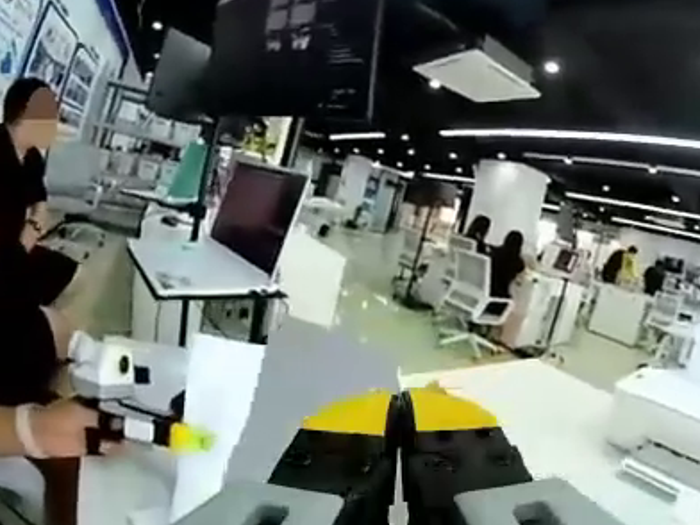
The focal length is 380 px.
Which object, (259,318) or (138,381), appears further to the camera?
(259,318)

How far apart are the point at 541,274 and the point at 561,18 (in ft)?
7.784

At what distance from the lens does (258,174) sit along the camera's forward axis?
888 mm

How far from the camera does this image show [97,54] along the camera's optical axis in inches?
115.85

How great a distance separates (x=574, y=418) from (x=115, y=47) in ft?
17.783

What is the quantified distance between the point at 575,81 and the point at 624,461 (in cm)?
367.8

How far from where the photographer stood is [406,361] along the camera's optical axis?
289.1cm

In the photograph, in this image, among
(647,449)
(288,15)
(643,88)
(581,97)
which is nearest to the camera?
(647,449)

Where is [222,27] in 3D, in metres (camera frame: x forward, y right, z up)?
(0.856, -0.379, 0.634)

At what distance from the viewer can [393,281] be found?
533.8 cm

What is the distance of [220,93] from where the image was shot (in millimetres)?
917

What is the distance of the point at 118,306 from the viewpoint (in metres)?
2.273

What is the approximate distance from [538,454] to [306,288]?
175.8 cm

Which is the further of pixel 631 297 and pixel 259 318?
pixel 631 297

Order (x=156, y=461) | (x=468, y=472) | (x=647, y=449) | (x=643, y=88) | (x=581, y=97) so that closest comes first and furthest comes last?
1. (x=468, y=472)
2. (x=156, y=461)
3. (x=647, y=449)
4. (x=643, y=88)
5. (x=581, y=97)

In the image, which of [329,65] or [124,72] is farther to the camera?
[124,72]

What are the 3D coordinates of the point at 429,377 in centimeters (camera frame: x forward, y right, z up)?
(84.9, 18.1, -27.6)

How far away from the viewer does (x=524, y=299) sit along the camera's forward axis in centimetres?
332.4

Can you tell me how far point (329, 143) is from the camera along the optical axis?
5.141 metres

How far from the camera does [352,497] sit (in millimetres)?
61

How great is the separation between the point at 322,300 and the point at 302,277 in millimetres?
193

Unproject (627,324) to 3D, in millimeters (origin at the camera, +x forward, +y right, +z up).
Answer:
(4329, 3964, -1027)

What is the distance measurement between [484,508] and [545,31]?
338.6 centimetres
